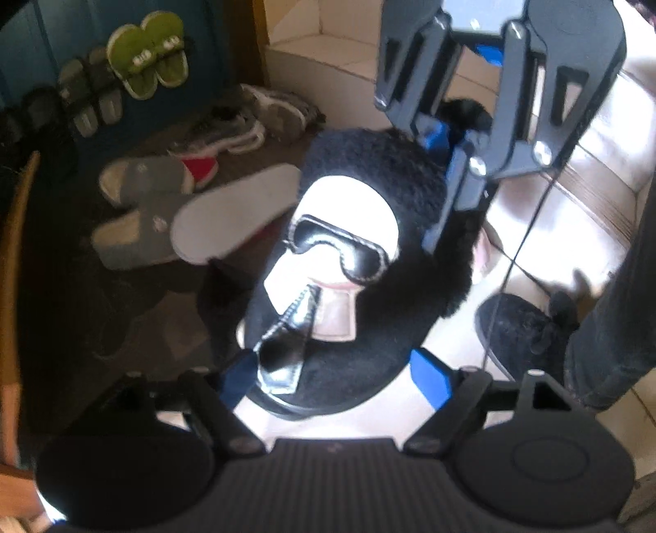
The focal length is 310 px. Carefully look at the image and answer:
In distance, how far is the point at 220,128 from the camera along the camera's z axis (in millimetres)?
565

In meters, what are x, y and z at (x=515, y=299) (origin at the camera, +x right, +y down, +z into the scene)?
(0.252, 0.024, 0.374)

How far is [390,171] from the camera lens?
4.61 inches

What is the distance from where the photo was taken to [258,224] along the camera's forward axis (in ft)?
1.522

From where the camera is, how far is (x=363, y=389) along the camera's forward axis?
0.510 ft

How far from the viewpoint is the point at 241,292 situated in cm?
33.8

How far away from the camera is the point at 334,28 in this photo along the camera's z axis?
64.1cm

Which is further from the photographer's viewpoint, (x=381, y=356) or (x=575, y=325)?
(x=575, y=325)

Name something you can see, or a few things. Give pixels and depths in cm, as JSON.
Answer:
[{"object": "pale floor tiles", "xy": [574, 213], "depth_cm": 32.1}, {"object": "dark mat", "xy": [123, 320], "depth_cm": 41.4}]

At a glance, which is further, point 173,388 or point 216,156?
point 216,156

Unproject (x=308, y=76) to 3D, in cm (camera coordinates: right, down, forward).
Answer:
(-6.1, -47.0, 58.9)

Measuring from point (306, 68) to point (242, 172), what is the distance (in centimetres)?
28.7

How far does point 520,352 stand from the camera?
0.319 metres

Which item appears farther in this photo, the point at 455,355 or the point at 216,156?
the point at 216,156

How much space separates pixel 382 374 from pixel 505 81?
0.481 feet

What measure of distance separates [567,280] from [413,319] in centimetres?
40.8

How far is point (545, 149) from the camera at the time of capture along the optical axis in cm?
7.9

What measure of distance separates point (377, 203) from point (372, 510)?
10.9 cm
